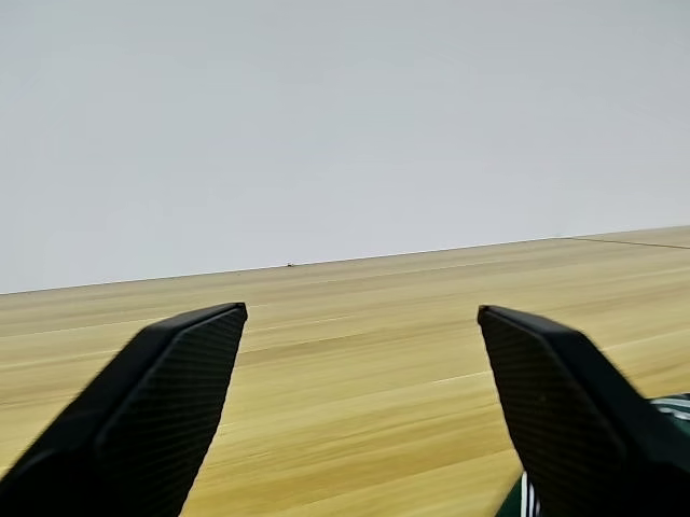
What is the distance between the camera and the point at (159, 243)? 69.6 centimetres.
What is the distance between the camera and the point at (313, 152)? 70.6 centimetres.
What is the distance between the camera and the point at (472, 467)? 19.5 centimetres.
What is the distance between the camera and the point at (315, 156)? 71.0 centimetres.
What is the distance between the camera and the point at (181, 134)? 65.2 centimetres.
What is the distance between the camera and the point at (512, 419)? 8.1 centimetres.
